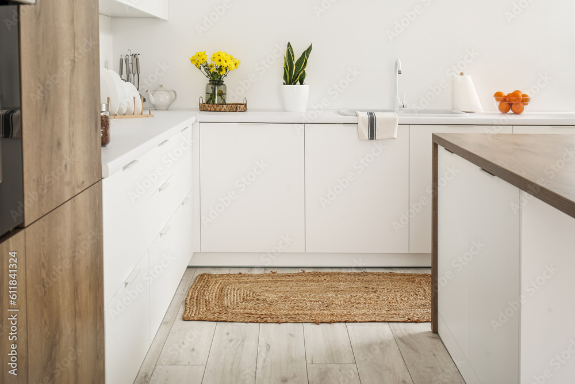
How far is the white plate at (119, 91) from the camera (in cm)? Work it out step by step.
Opposite edges: (116, 72), (118, 114)
True size ≈ 21.7 cm
Apparent size = √((118 − 116)² + (114 − 72)²) = 42 px
Focal length ≈ 560 px
Depth = focal length × true size / apparent size = 560 × 21.7 / 42 = 289.3 cm
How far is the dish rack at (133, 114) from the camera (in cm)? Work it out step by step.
Opposite edges: (110, 117), (154, 115)
True size ≈ 22.9 cm
Apparent size = √((154 − 110)² + (117 − 115)²) = 44 px
Depth = focal length × true size / apparent size = 560 × 22.9 / 44 = 291.5 cm
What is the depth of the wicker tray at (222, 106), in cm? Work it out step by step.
Opposite edges: (199, 104), (246, 105)
True size ≈ 29.2 cm
Apparent size = √((246 − 199)² + (105 − 104)²) = 47 px
Depth = focal length × true size / apparent size = 560 × 29.2 / 47 = 347.9 cm
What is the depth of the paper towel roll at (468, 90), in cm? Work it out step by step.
Opposite edges: (462, 72), (462, 111)
True size ≈ 25.3 cm
Apparent size = 111 − 72 = 39 px
Depth = focal length × true size / apparent size = 560 × 25.3 / 39 = 363.3 cm
